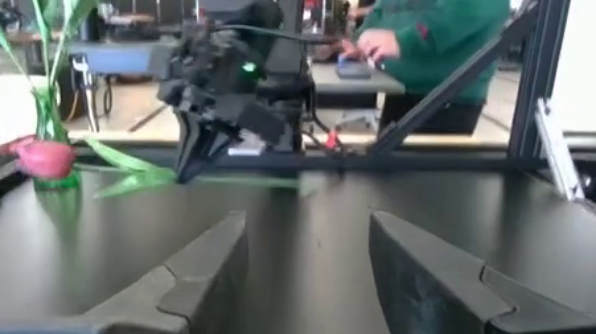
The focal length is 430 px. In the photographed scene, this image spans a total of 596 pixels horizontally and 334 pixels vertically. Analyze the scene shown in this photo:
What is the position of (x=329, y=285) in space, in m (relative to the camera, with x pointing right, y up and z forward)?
(0.026, -0.100, 0.366)

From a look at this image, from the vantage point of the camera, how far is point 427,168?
63.9 cm

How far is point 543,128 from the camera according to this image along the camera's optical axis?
0.615m

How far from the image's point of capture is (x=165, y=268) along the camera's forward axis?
74mm

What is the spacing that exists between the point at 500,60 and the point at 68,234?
633mm

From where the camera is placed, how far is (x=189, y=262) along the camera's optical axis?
76 mm

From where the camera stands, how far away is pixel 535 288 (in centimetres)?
37.5

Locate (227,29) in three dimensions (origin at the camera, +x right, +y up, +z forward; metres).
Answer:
(-0.063, 0.123, 0.375)

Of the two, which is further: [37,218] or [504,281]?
[37,218]

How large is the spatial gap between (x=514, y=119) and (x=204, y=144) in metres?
0.481

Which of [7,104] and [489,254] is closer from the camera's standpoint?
[489,254]

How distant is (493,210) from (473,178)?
0.097m

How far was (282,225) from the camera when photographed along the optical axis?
1.513ft

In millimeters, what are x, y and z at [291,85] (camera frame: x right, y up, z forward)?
(-10, 111, 576)

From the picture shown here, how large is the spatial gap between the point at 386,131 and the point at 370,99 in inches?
15.12

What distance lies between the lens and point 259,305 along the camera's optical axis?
0.338 m

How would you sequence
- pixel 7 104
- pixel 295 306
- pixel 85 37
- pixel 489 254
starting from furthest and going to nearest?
1. pixel 7 104
2. pixel 85 37
3. pixel 489 254
4. pixel 295 306

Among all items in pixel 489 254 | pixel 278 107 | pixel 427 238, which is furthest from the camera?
pixel 278 107

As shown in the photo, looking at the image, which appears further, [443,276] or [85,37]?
[85,37]

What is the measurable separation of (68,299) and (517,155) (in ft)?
2.027

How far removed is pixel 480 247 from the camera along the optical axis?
43.4 cm

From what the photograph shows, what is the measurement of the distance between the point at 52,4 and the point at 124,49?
1.611 feet

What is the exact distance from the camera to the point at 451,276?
0.071 meters
